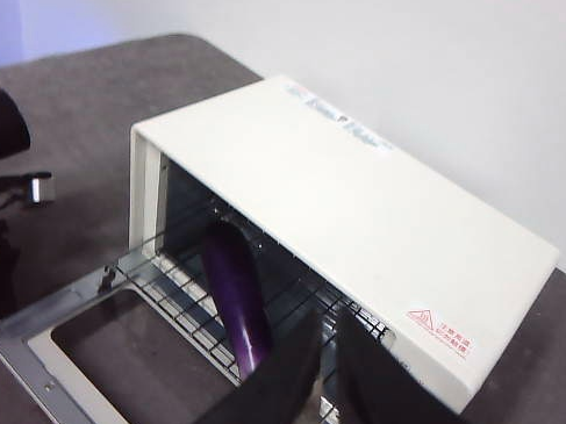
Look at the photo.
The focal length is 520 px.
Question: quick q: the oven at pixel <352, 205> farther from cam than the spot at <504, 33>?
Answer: Nope

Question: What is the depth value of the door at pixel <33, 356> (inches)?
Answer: It's about 20.2 inches away.

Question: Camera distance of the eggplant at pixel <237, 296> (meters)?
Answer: About 0.477 meters.

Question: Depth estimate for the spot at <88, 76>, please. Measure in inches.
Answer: 34.6 inches or so.

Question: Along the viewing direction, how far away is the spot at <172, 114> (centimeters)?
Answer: Its depth is about 50.0 centimeters.

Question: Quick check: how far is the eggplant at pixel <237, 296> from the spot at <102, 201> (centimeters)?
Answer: Approximately 29.1 centimeters.

